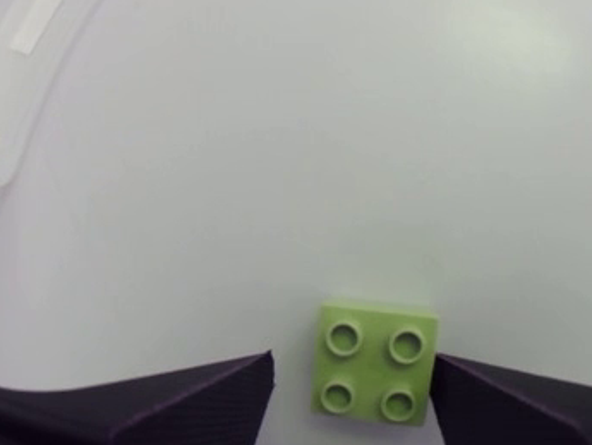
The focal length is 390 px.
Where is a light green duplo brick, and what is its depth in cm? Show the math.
Pixel: (374, 365)
Edge pixels: (315, 352), (431, 367)
Size in the image = sqrt((431 - 315)^2 + (367 - 352)^2) = 117 px
True size: about 3.1 cm
Depth = focal length * true size / size in the image = 390 * 3.1 / 117 = 10.3 cm
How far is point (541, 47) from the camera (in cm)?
10.9
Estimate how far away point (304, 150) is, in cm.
12.1
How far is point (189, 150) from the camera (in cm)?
12.7
